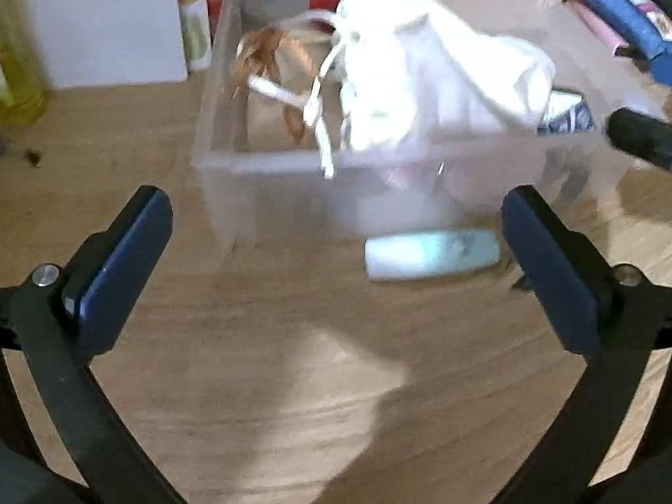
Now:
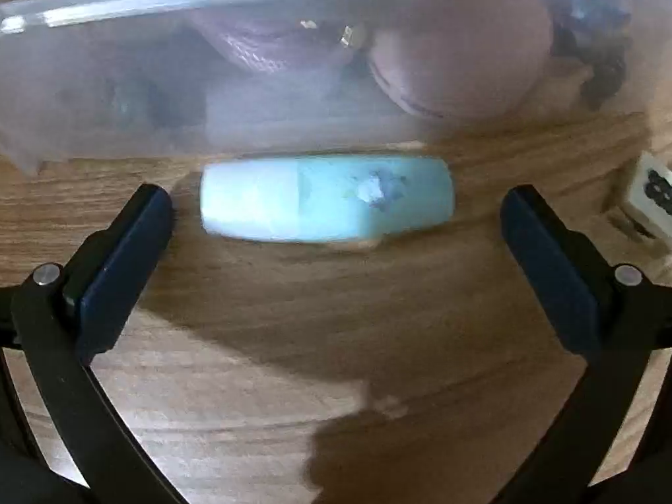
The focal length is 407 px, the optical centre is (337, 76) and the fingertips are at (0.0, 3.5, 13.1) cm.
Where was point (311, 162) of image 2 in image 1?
[423, 235]
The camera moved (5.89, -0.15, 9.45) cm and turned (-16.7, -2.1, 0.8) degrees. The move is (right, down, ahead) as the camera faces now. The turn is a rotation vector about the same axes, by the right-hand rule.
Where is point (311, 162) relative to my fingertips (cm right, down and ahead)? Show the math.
Match in image 1: (423, 235)
Lens distortion: small
Corrected for the turn = (423, 235) rotated by (16.7, 2.1, -0.8) degrees = (434, 109)
Shift in x = 434 - 311 = 123 px
Pixels from centre = 434 - 337 = 97 px
Depth = (focal length * move right - pixels from centre * move ahead) / shift = (407 * 5.89 - 97 * 9.45) / 123 = (2397.23 - 916.65) / 123 = 1480.58 / 123 = 12.0 cm
Right of the camera = (x - centre x) * depth / focal length = (311 - 337) * 12.0 / 407 = -0.8 cm
Down from the camera = (y - centre y) * depth / focal length = (162 - 76) * 12.0 / 407 = 2.5 cm
Offset = (right, down, depth) - fingertips = (-0.8, 2.5, 12.0) - (0.0, 3.5, 13.1) = (-0.8, -1.0, -1.1) cm
Between the fingers? maybe
